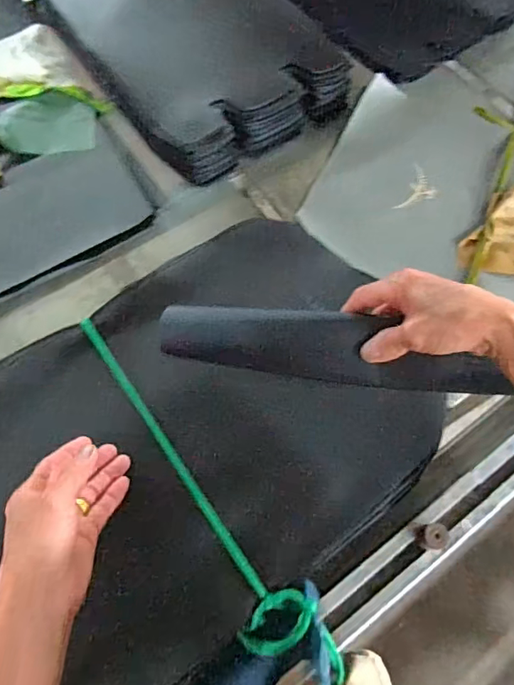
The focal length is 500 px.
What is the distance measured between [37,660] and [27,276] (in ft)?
1.56

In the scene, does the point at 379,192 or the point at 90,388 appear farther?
the point at 379,192

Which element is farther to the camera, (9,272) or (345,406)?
(9,272)

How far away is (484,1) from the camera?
0.80 m

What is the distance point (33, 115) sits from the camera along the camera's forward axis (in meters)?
0.73

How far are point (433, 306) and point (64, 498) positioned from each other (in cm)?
30.3

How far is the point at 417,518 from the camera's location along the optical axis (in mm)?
529

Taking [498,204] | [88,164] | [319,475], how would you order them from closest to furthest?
[319,475], [498,204], [88,164]

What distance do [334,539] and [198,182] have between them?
49.5 centimetres

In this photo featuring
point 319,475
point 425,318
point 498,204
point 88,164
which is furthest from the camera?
point 88,164

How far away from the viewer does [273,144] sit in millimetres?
746

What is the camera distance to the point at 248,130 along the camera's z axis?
68.3 cm

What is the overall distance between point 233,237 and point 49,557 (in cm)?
36.0

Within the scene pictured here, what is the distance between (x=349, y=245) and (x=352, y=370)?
0.23 metres

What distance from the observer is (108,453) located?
0.47 m

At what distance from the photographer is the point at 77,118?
0.74m

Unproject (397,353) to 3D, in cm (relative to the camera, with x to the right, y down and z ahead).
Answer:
(11.8, 0.8, 41.5)

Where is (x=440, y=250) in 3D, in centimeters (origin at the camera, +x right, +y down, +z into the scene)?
(24.0, -12.1, 63.6)

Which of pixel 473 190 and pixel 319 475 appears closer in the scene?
pixel 319 475

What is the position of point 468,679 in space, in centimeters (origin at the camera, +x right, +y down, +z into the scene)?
(44.3, 69.9, 108.1)

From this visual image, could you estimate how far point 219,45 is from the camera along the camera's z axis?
0.70 meters

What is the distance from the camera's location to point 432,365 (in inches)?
18.47

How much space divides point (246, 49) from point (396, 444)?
23.08 inches
